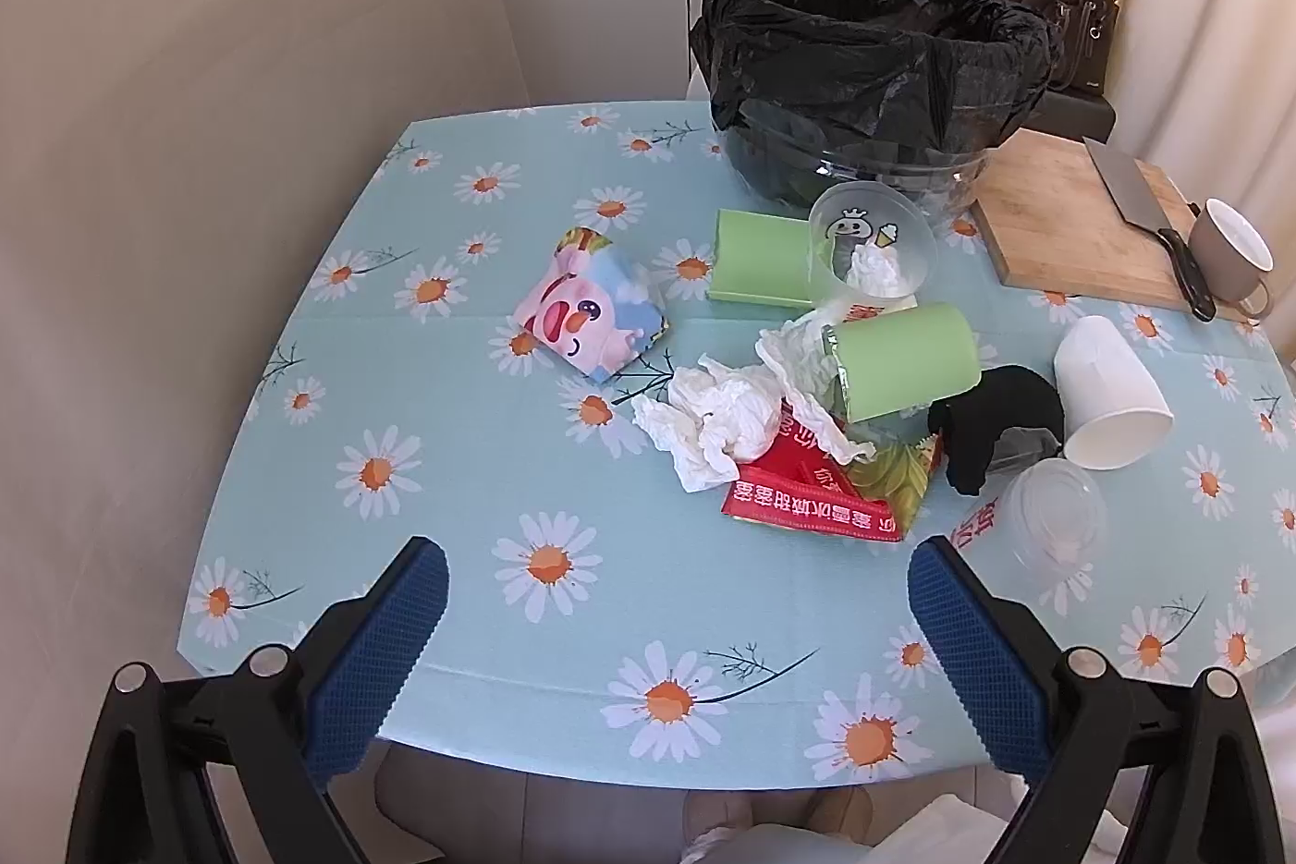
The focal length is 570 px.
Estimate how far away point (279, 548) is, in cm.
29.6
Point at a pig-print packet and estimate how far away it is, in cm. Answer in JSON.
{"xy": [590, 318], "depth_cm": 35.6}
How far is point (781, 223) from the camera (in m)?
0.388
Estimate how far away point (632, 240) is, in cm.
43.3
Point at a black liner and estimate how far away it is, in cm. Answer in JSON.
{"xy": [872, 51], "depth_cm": 27.0}
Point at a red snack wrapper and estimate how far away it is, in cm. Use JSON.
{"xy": [805, 500], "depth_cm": 28.3}
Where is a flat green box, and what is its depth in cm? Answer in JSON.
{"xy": [760, 257], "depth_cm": 38.6}
